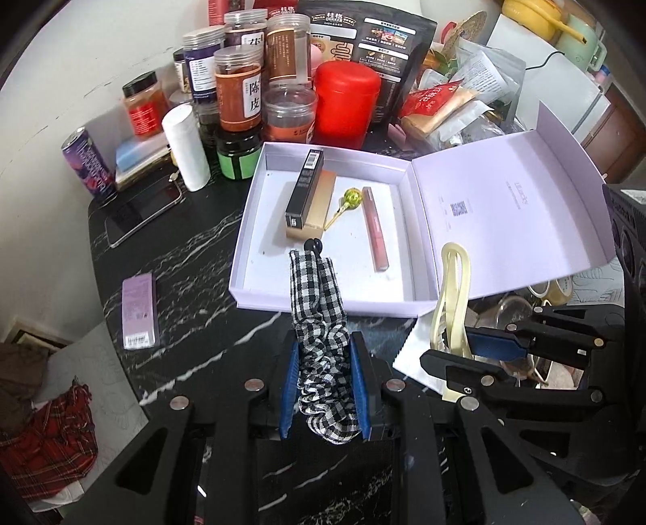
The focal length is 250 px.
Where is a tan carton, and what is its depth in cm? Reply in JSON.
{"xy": [319, 210], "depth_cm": 28.8}
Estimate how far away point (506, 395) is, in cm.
7.9
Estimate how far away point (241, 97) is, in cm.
23.7
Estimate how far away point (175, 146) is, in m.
0.25
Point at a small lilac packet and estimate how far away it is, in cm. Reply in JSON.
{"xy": [139, 311], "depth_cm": 23.7}
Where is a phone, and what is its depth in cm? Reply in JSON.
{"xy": [141, 210], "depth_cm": 30.1}
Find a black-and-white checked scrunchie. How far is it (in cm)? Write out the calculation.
Position in the image: (319, 323)
Edges: (298, 345), (349, 338)
Size in the image = √((349 − 298)² + (345 − 338)²) = 51 px
Real size ≈ 2.4 cm
Distance from the camera = focal length × real size ÷ size in the image = 250 × 2.4 ÷ 51 = 11.8 cm
